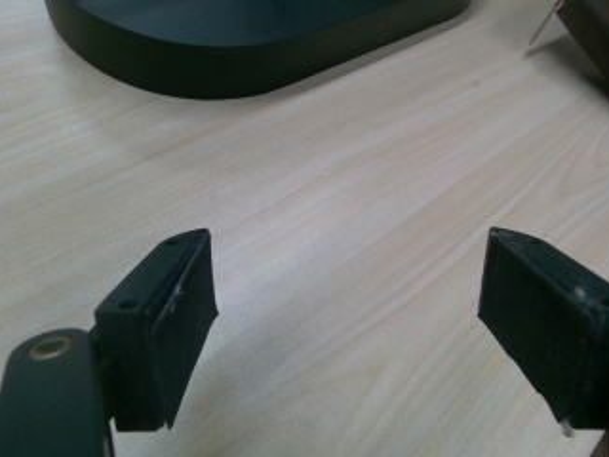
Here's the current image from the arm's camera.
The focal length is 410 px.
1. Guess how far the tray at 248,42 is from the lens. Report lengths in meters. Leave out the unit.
0.175
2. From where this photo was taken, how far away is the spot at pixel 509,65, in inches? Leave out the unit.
10.2
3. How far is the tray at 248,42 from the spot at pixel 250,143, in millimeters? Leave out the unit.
42
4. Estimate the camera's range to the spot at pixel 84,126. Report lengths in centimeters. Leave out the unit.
17.2
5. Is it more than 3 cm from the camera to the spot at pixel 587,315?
yes
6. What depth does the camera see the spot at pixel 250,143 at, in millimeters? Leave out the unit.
184
